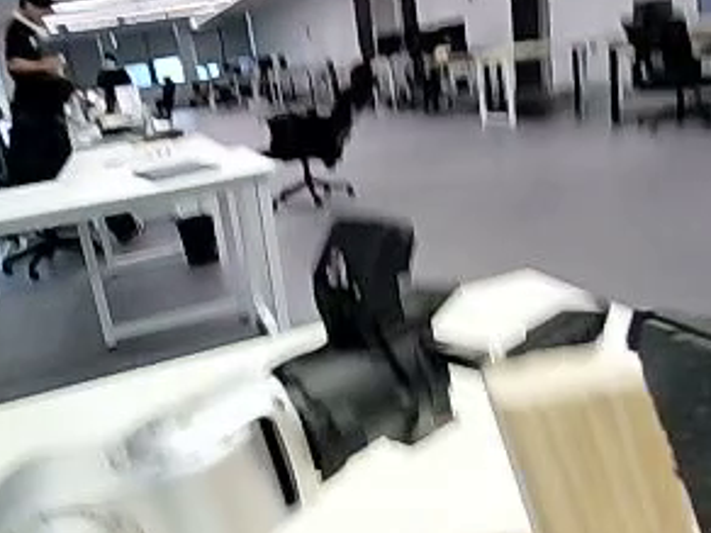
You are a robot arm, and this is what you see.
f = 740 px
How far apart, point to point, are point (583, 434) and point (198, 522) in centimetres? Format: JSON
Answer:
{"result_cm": 13.7}
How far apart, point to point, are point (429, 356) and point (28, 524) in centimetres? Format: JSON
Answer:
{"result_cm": 17.5}
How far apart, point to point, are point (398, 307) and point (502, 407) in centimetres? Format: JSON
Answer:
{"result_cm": 11.9}
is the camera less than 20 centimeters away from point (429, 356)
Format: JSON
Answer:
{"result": false}
